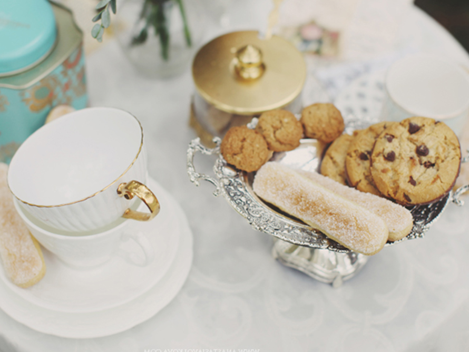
how long is the thing, the sugared ladyfinger biscuit near <321, 208>
[1] 19 cm
[2] 11 cm
[2]
Does the round cookie near <416, 161> stretch wider than 9 cm?
[1] Yes
[2] No
[2]
Is the gold lid near <248, 72>'s width under 5.6 cm?
[1] Yes
[2] No
[2]
Confirm or deny: the sugared ladyfinger biscuit near <321, 208> is wider than 5 cm.
[1] No
[2] Yes
[1]
The white saucer near <90, 286> — depth?
[1] 56 cm
[2] 164 cm
[3] 96 cm
[1]
Which one's further back, the glass flower vase or the sugared ladyfinger biscuit near <321, 208>?
[1] the sugared ladyfinger biscuit
[2] the glass flower vase
[2]
how far is it the gold lid near <248, 72> to the sugared ladyfinger biscuit near <321, 208>
[1] 11 cm
[2] 16 cm
[3] 25 cm
[4] 7 cm
[2]
